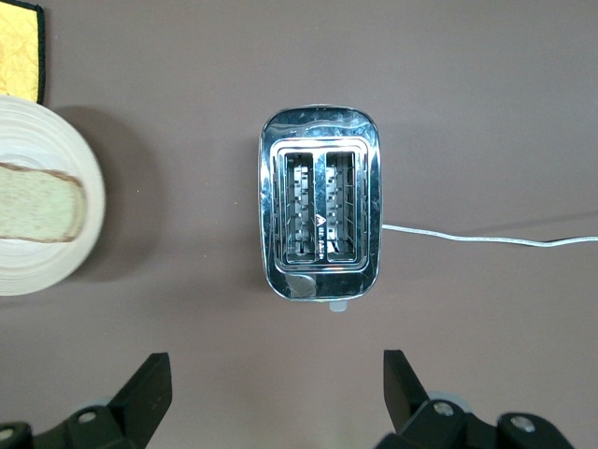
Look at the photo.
Can you tell me how I should move the hand, sideways, vertically and forward or back, to get to the toaster @ 321,215? Report lengths in centimetres. No need to be exact. Use a full sentence. Answer: I can touch the toaster @ 321,215 with my fingertips by moving 4 cm to the right, 4 cm up and 31 cm forward.
